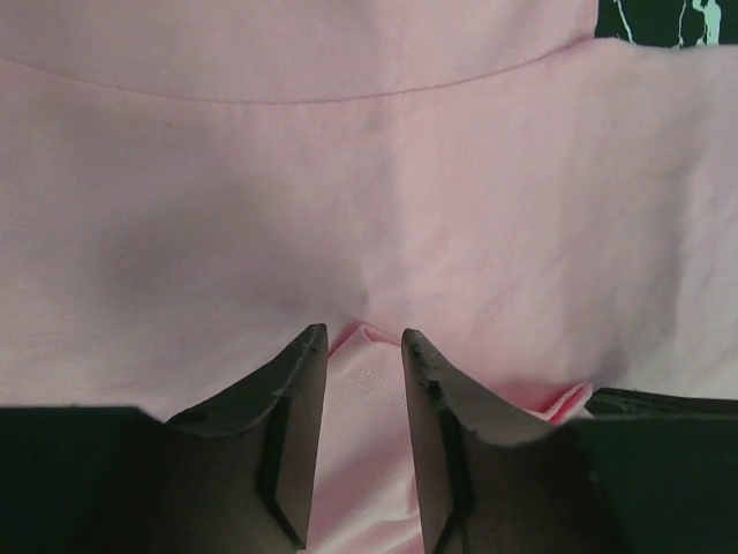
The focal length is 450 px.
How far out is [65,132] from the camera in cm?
12.1

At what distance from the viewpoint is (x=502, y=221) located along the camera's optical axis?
0.185 metres

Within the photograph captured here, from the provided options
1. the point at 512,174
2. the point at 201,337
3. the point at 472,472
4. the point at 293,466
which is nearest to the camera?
the point at 472,472

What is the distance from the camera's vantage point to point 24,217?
122 mm

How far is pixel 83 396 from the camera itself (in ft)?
0.460

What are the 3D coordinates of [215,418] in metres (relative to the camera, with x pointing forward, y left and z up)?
(0.074, 0.026, -0.023)

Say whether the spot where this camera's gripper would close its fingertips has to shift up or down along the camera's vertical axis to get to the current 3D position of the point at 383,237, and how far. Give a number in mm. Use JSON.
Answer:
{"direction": "up", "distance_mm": 36}

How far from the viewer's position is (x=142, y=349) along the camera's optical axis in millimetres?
144

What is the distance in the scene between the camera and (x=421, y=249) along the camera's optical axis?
0.174 metres

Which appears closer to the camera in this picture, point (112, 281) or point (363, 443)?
point (112, 281)

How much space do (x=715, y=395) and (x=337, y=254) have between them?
0.282m

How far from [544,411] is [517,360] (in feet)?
0.129

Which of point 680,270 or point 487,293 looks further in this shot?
point 680,270

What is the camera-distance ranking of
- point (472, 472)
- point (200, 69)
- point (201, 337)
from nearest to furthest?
point (472, 472) → point (200, 69) → point (201, 337)

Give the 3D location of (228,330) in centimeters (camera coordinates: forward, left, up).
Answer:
(15.3, 4.8, -1.7)

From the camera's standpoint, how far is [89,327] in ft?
0.446

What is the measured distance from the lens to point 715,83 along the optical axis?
21.4 centimetres

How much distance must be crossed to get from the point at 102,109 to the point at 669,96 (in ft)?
0.753

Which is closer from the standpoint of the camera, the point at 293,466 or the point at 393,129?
the point at 293,466

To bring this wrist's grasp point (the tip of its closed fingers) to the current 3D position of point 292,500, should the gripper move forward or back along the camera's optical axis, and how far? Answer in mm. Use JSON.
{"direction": "back", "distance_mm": 68}

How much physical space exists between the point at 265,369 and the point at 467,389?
1.78 inches

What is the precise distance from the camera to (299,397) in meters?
0.087

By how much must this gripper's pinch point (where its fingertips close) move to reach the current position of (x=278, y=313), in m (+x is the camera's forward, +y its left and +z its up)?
(0.009, 0.031, 0.008)

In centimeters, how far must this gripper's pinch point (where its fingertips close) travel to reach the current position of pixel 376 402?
4.7

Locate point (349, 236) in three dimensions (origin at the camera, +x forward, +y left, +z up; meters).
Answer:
(0.161, 0.007, 0.016)

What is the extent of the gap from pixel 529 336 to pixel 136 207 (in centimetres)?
17.0

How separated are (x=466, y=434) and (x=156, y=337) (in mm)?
115
